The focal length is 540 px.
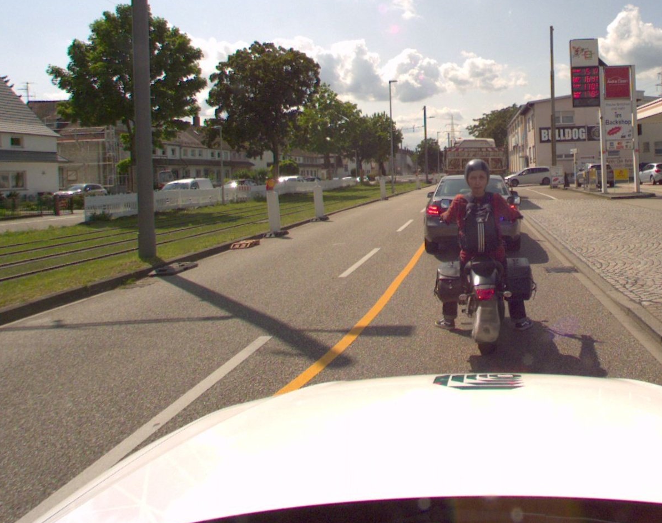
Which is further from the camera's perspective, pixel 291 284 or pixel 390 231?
pixel 390 231

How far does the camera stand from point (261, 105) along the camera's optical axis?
40209 mm

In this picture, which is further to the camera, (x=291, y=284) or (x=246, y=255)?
(x=246, y=255)

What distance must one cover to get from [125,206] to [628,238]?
71.6 ft

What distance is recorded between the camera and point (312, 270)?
921 cm

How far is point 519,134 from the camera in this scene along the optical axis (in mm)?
61600

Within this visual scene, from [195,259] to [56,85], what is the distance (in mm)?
18108

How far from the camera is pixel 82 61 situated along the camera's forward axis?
85.0 ft

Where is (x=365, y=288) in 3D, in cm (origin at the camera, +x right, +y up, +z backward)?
(52, -34, -740)

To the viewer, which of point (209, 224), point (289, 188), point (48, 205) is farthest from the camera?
point (289, 188)

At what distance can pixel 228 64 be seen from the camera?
4149 cm

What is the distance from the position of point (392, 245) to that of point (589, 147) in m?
40.4

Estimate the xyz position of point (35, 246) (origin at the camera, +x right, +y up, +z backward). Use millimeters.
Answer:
(-7512, 586, -16964)

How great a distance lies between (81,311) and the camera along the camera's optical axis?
7951 mm

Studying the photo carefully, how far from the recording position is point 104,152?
5444cm

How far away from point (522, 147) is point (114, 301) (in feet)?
190

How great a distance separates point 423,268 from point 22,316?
5153mm

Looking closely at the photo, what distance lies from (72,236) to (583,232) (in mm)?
15555

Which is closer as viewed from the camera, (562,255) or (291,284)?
(291,284)

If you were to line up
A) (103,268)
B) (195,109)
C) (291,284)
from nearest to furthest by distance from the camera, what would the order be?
(291,284), (103,268), (195,109)

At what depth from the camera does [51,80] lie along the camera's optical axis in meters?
25.8

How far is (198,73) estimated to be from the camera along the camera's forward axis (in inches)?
1112

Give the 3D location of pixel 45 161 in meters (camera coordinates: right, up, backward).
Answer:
(-20.93, 7.99, -47.48)
